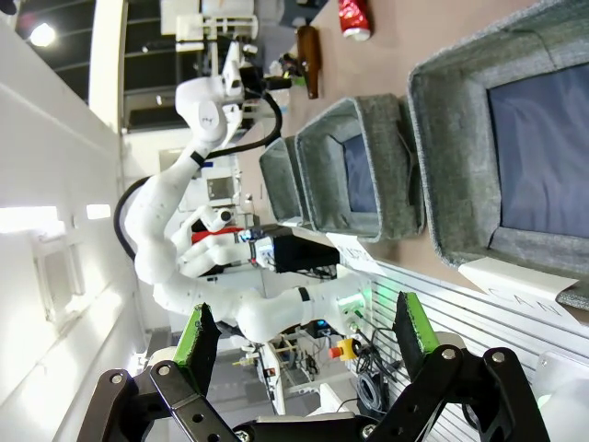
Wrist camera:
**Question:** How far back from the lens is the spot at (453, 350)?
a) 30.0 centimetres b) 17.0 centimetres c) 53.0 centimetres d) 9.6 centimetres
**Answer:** d) 9.6 centimetres

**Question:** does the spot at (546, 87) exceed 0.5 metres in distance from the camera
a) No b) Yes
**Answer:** a) No

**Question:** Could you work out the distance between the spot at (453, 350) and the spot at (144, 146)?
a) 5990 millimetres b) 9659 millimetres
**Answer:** a) 5990 millimetres

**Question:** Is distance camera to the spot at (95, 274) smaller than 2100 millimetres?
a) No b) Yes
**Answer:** a) No

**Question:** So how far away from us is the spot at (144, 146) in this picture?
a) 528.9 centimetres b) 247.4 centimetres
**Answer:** a) 528.9 centimetres

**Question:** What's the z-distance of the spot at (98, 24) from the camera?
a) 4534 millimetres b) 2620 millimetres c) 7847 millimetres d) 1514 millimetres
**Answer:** a) 4534 millimetres

